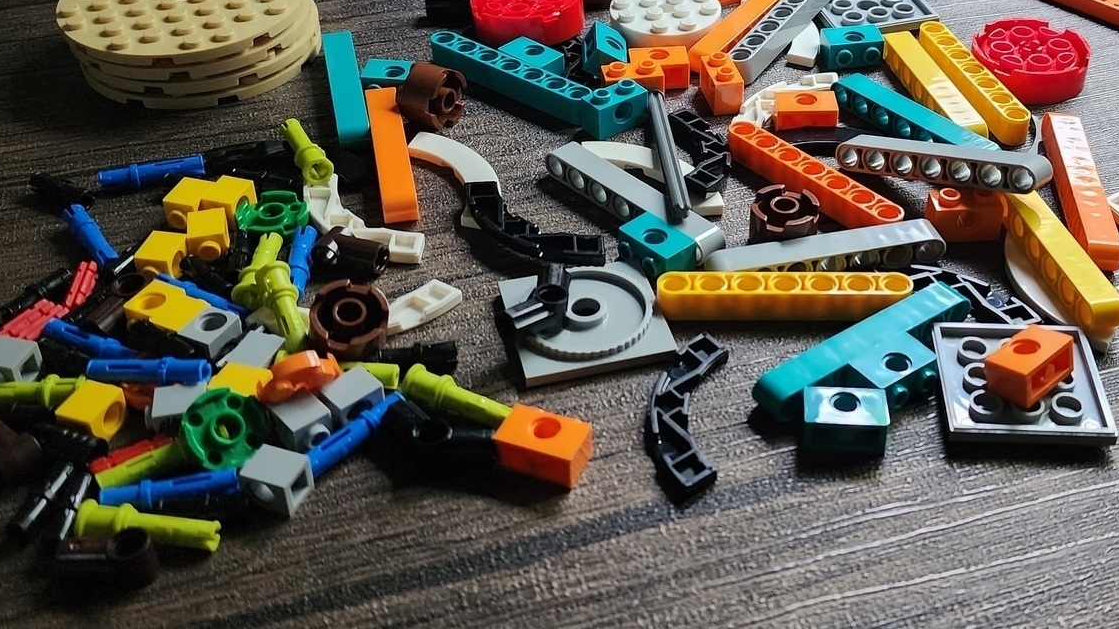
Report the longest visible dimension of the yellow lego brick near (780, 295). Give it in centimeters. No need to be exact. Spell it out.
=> Five centimetres
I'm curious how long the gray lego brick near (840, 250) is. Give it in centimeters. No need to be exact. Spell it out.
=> Five centimetres
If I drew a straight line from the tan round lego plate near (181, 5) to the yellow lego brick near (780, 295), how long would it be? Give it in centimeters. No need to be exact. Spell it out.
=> Seventeen centimetres
